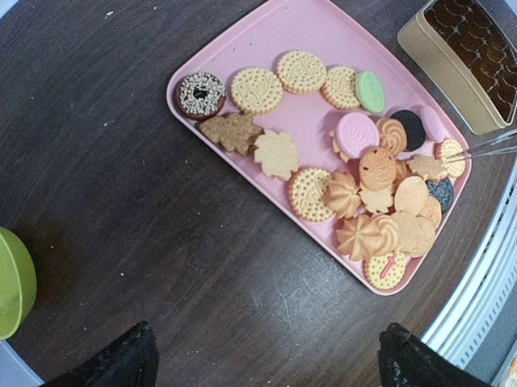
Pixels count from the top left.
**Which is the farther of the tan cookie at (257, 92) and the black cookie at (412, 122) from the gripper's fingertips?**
The black cookie

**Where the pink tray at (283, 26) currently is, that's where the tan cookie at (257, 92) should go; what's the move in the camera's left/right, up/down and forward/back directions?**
Right by 2.6 centimeters, up by 9.0 centimeters, forward by 1.8 centimeters

